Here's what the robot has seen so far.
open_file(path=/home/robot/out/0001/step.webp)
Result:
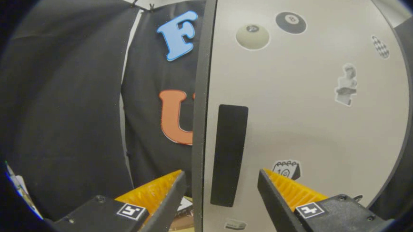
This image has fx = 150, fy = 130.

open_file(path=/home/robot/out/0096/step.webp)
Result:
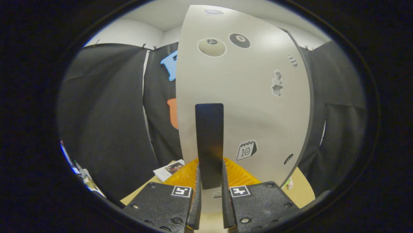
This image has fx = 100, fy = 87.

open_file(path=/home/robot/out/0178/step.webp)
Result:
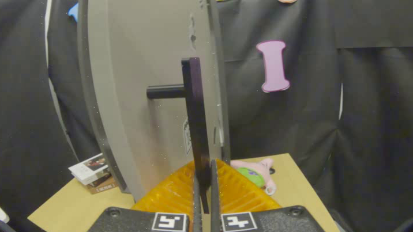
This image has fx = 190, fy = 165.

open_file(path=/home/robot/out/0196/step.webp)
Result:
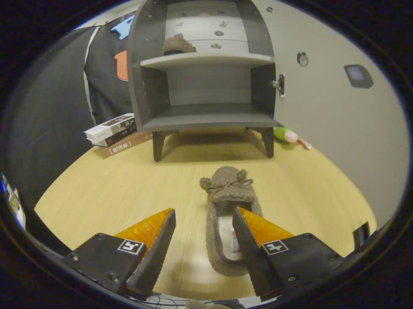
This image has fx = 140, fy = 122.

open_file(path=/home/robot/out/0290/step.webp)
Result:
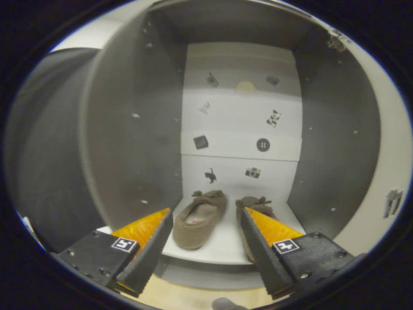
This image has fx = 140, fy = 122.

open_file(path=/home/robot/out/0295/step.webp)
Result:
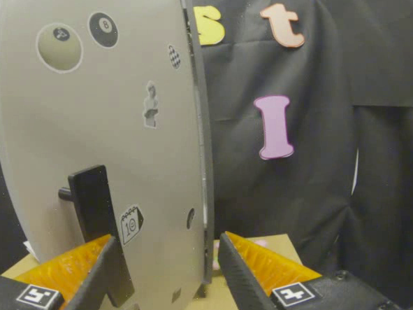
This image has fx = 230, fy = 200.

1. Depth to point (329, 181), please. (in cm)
Somewhere near 98.0 centimetres.
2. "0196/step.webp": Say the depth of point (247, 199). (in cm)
About 20.1 centimetres.
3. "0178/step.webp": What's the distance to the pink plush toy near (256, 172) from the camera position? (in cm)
71.3 centimetres from the camera.
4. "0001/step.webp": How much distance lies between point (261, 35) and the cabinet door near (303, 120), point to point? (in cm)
I'd say 15.1 centimetres.
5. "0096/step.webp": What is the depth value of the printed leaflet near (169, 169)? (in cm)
The printed leaflet near (169, 169) sits about 61.6 centimetres away.
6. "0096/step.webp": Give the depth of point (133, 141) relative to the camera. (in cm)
Around 75.6 centimetres.
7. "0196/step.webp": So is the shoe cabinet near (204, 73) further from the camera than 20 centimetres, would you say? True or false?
true
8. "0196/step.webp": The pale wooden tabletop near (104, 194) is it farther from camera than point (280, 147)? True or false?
false
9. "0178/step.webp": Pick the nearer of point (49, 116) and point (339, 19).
That's point (339, 19).
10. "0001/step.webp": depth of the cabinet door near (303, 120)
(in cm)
Around 17.7 centimetres.
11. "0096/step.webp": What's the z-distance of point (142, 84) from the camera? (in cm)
Close to 85.5 centimetres.
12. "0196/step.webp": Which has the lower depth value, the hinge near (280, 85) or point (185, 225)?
Point (185, 225) is closer to the camera.
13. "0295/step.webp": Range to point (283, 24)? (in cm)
Roughly 84.4 centimetres from the viewpoint.
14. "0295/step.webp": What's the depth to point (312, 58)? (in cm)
Estimated at 86.9 centimetres.
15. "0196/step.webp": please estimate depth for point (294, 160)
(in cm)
About 38.2 centimetres.
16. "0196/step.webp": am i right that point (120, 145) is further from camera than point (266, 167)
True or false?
true
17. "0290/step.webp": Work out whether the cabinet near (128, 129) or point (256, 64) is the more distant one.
Farther: point (256, 64)
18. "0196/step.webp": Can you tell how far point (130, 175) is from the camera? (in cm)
Somewhere near 35.2 centimetres.
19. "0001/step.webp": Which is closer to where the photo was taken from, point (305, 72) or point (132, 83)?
Point (305, 72) is closest.
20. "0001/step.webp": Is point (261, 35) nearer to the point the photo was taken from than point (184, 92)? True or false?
true
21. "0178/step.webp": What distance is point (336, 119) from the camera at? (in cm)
Around 96.1 centimetres.
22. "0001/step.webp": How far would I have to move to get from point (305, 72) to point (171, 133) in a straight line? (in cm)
72.8 centimetres or so.
